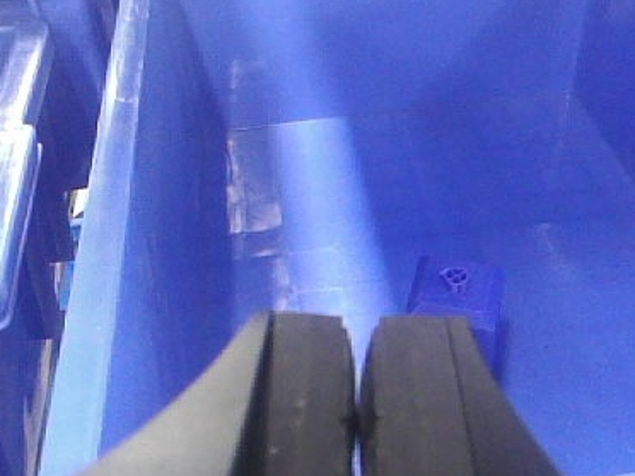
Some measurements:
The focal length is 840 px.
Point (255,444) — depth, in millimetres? about 93 mm
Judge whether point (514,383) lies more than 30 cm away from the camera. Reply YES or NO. YES
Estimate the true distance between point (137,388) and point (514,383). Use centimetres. about 22.8 cm
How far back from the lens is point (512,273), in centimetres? about 52.8 cm
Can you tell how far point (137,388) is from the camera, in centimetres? about 31.8 cm
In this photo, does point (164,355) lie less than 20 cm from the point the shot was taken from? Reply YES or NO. NO
